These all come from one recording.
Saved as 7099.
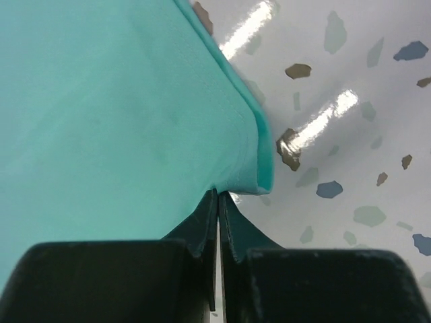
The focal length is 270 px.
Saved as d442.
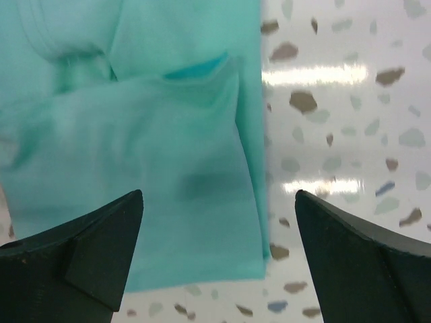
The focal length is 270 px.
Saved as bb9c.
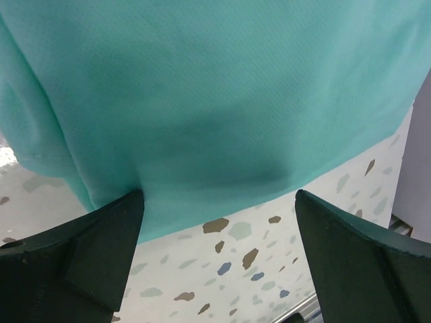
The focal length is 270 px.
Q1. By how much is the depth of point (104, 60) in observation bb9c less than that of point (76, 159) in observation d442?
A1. 11.3 centimetres.

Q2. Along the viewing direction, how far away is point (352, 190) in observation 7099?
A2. About 16.5 centimetres.

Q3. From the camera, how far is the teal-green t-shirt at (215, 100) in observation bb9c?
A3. About 13.4 centimetres.

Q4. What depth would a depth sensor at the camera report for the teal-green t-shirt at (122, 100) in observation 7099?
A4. About 17.0 centimetres.

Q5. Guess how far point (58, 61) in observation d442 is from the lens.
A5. About 20.8 centimetres.

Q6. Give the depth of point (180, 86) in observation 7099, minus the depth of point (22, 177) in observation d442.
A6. -6.1 centimetres.

